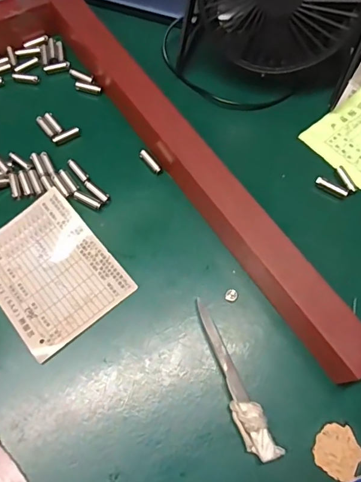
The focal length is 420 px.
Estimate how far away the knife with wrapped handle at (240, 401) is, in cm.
27.6
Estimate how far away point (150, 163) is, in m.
0.35
